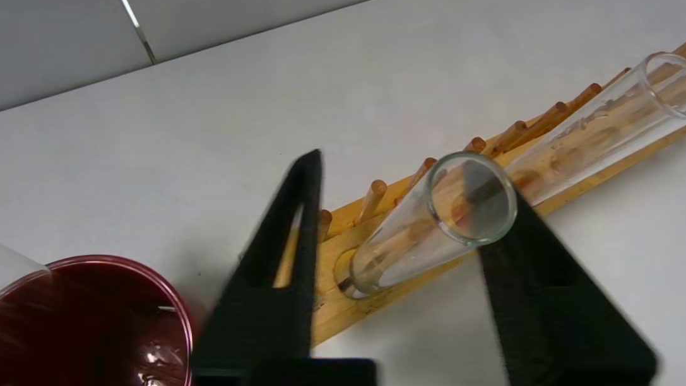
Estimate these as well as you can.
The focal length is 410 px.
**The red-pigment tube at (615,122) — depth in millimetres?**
101 mm

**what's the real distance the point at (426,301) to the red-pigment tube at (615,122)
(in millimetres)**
174 mm

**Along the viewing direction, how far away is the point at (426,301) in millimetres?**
251 mm

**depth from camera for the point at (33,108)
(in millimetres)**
272 mm

